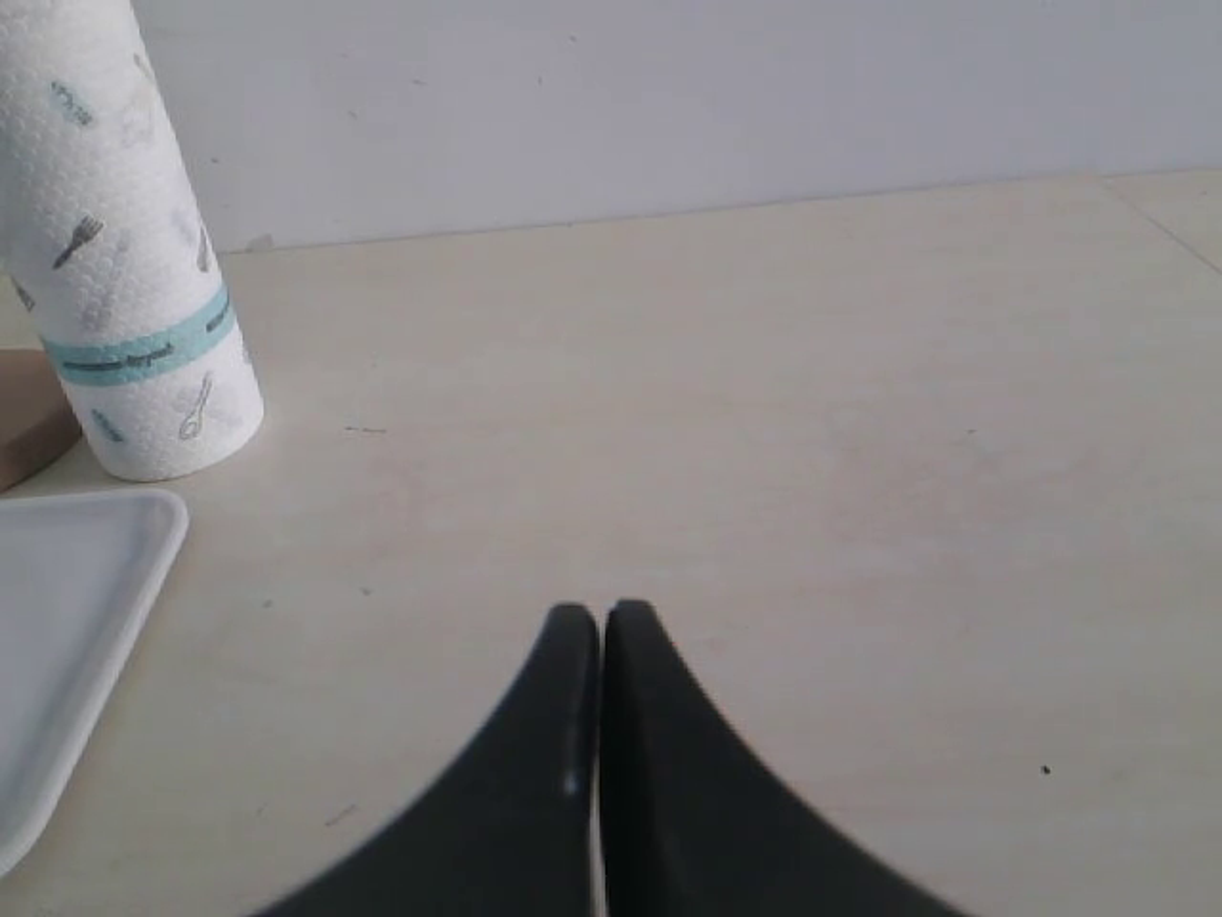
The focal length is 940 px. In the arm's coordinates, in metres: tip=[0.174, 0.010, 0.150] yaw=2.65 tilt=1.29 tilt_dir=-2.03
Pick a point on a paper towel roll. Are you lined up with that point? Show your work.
Paper towel roll: at (132, 251)
Spot straight below the gripper: below the image
Error right in the image ≈ -0.204 m
Error up in the image ≈ 0.283 m
Image right, in the arm's axes = (cos(yaw), sin(yaw)) = (cos(2.65), sin(2.65)) = (-0.882, 0.472)
Image up, in the arm's axes = (-sin(yaw), cos(yaw)) = (-0.472, -0.882)
Move = error right × image right + error up × image up = -0.204 × (-0.882, 0.472) + 0.283 × (-0.472, -0.882) = (0.046, -0.346) m
Target = tip + move = (0.174, 0.010) + (0.046, -0.346) = (0.220, -0.336) m
Distance to move = √(0.046² + (-0.346)²) = 0.349 m
Lined up (within 0.02 m)? 0.349 ≥ 0.02, so no
